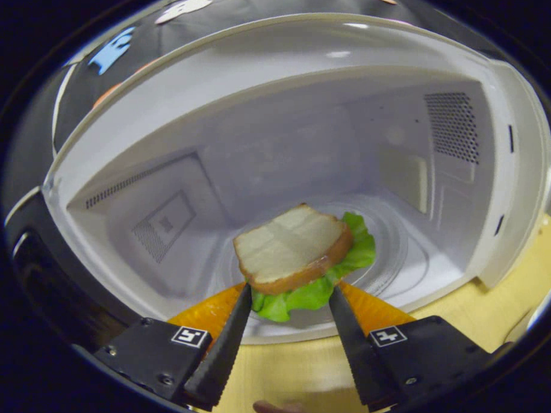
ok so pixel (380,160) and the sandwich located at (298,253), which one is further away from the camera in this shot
pixel (380,160)

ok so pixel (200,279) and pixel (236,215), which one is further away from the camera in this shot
pixel (236,215)

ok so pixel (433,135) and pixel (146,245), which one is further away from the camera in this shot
pixel (146,245)

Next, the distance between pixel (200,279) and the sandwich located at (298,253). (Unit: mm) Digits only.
148

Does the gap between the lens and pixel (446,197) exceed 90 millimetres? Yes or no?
Yes

